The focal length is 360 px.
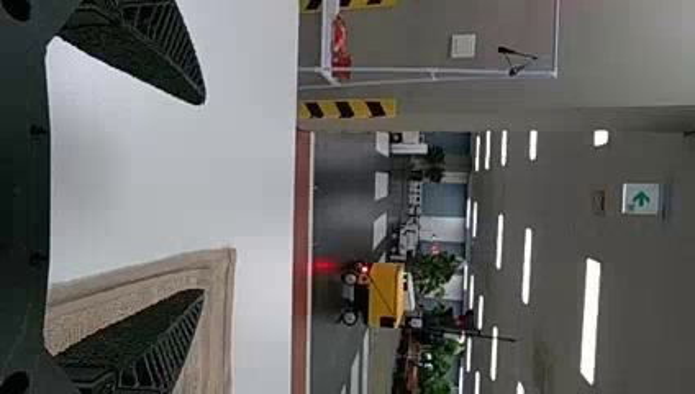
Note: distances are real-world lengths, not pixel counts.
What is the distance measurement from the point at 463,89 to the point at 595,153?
2.669m

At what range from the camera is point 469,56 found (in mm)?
1933

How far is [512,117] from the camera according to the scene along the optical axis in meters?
2.115

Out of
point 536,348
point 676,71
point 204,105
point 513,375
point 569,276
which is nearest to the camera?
point 204,105

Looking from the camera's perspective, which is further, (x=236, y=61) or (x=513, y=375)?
(x=513, y=375)

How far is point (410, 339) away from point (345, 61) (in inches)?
491.87

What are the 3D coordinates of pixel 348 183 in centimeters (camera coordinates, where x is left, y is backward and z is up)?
(-0.8, -469.8, 16.5)

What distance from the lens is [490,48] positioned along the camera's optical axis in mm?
1910

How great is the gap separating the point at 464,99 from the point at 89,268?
197.7cm

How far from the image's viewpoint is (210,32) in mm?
334

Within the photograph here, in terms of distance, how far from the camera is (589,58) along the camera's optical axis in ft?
5.873

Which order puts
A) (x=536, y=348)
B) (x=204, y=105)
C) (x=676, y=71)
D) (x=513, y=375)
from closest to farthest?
1. (x=204, y=105)
2. (x=676, y=71)
3. (x=536, y=348)
4. (x=513, y=375)

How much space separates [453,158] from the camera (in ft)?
43.115

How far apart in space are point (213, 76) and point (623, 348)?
154.84 inches

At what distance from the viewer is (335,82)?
199.7cm

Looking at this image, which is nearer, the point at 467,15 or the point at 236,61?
the point at 236,61

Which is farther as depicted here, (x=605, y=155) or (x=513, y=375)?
(x=513, y=375)

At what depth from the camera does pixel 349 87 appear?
2063 millimetres

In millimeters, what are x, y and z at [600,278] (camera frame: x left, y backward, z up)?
(-2510, -3487, -820)

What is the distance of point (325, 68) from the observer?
1.744 metres

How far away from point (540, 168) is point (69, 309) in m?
6.355

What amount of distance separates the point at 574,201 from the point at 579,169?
15.09 inches

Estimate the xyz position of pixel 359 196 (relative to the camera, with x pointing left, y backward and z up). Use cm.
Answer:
(-18.5, -544.8, -1.0)
